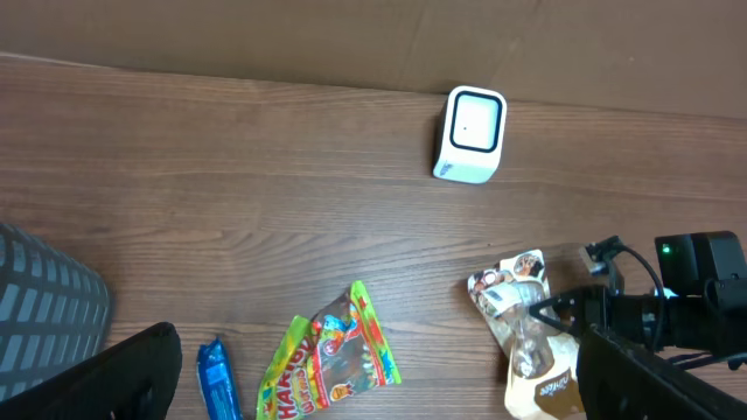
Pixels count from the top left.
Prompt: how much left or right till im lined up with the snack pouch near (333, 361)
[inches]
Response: 2.0 left

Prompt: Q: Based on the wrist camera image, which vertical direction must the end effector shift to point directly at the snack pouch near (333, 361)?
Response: down

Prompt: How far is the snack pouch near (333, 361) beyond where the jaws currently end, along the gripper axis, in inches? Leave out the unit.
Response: 9.8

